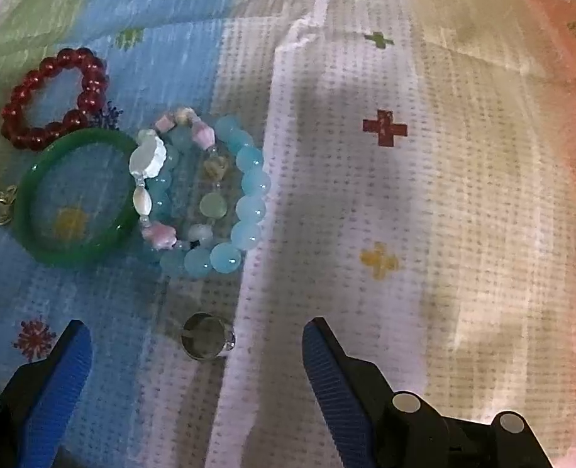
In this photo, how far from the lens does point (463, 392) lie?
0.436 feet

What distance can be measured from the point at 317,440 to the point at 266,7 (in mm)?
214

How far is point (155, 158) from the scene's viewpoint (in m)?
0.149

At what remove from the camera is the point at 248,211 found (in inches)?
5.88

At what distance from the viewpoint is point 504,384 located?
0.135m

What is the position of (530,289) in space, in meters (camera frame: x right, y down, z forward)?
(0.110, 0.024, 0.147)

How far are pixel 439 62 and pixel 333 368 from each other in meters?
0.163

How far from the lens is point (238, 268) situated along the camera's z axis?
0.150 metres

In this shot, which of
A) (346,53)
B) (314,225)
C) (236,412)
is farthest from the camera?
(346,53)

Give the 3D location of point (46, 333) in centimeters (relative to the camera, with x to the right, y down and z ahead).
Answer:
(-10.4, 4.5, 14.2)

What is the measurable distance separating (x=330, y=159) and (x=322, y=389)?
0.313 ft

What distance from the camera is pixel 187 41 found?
0.188 metres

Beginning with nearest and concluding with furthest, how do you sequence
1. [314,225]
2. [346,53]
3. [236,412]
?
[236,412] → [314,225] → [346,53]

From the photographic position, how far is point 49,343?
0.461ft

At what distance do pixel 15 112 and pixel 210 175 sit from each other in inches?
5.37

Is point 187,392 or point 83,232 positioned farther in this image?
point 83,232

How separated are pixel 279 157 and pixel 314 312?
0.217 ft

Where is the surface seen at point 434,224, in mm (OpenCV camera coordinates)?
(61, -4, 153)

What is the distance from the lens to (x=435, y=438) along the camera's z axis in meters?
0.070

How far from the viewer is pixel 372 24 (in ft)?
0.617

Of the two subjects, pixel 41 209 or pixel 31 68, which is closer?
pixel 41 209

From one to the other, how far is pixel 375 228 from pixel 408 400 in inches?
3.23
